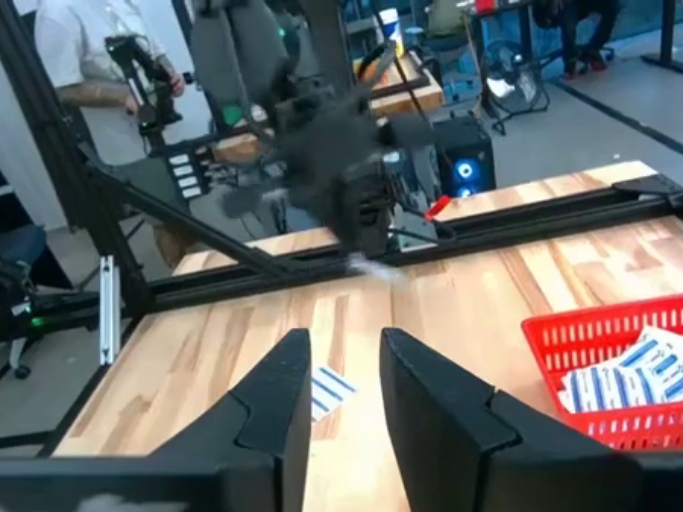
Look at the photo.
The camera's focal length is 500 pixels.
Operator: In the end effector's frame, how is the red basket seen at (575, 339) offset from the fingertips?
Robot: 217 mm to the right, 146 mm down, 274 mm forward.
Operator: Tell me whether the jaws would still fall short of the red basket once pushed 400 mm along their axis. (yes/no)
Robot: No.
